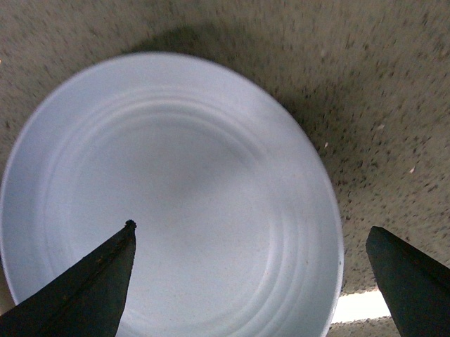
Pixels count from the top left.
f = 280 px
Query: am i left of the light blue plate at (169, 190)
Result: no
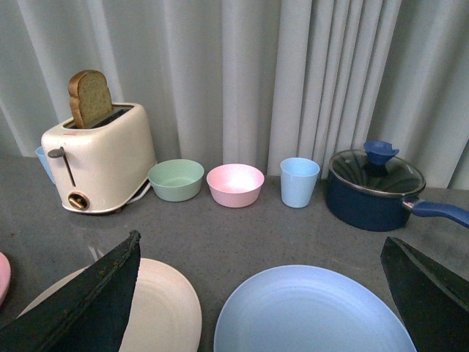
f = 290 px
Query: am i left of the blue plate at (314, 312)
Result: yes
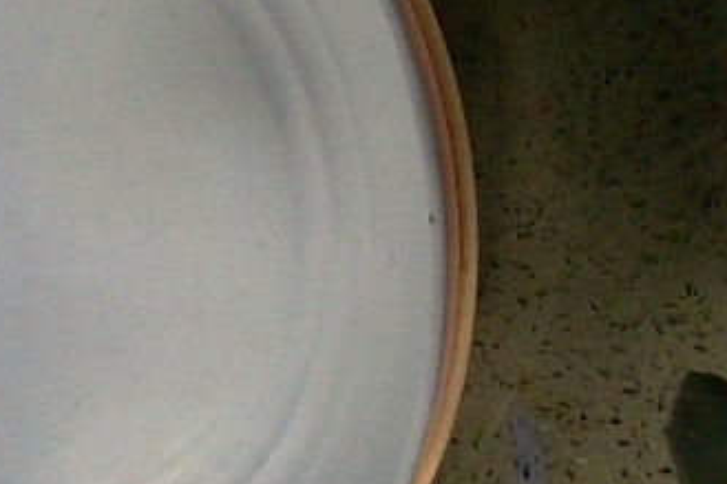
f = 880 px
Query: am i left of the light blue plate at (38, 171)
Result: no
